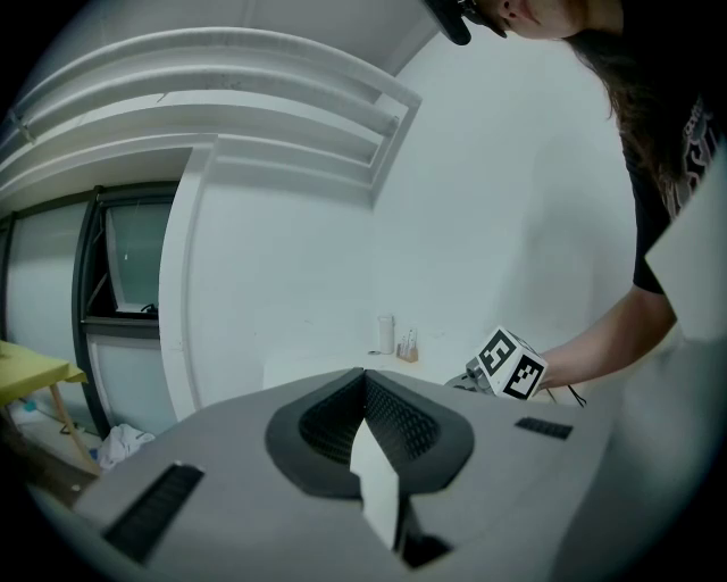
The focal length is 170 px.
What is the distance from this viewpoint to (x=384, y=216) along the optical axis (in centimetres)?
89.7

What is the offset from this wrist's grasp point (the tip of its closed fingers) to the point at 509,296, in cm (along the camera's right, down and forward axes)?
(39.8, -3.4, 28.4)

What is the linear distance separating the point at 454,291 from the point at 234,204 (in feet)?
3.257

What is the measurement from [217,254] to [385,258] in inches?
31.29

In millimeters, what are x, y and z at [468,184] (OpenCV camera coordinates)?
(360, -359, 482)

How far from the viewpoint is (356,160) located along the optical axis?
96.4 cm

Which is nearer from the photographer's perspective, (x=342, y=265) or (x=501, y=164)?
(x=501, y=164)

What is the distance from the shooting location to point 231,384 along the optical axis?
1.910 ft

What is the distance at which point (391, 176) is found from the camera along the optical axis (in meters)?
0.838

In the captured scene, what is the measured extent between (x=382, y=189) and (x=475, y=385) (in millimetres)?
1010

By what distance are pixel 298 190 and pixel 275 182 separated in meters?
0.123

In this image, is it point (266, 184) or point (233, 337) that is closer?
point (233, 337)

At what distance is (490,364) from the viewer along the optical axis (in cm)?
19.5

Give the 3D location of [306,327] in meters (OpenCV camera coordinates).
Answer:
(-0.271, 0.183, 0.772)

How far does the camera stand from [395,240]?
32.19 inches

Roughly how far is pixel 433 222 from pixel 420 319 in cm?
39.8

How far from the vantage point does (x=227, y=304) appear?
2.005 ft

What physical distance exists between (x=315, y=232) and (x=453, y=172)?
0.668 meters

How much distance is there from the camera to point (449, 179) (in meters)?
0.545

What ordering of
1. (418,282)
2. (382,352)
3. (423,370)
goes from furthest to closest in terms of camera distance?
(382,352)
(418,282)
(423,370)

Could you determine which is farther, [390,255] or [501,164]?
[390,255]

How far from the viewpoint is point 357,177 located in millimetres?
960

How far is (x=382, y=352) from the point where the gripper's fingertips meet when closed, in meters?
0.752

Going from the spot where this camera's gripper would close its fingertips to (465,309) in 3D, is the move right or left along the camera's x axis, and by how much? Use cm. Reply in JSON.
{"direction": "right", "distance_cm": 32.6}

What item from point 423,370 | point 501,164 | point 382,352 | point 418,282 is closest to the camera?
point 501,164

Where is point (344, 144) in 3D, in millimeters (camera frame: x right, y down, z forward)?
(-119, -905, 885)

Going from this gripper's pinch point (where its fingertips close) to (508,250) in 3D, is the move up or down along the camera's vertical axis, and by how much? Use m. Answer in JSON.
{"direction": "up", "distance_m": 0.163}
